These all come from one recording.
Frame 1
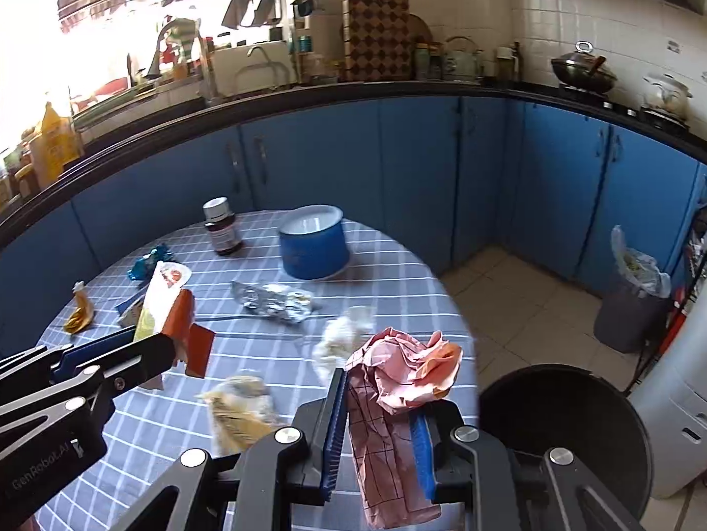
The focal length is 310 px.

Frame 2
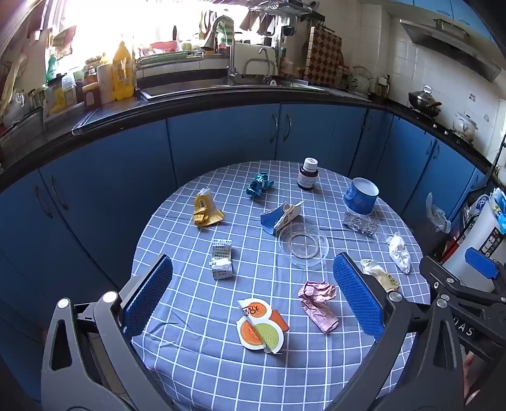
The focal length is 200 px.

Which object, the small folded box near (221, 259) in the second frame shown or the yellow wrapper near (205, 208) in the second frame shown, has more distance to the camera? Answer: The yellow wrapper
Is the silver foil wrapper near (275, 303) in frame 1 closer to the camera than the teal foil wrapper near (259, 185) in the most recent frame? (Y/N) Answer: Y
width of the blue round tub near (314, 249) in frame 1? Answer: Roughly 7.1 centimetres
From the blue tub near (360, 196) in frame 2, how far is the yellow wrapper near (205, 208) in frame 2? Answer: Roughly 32.6 centimetres
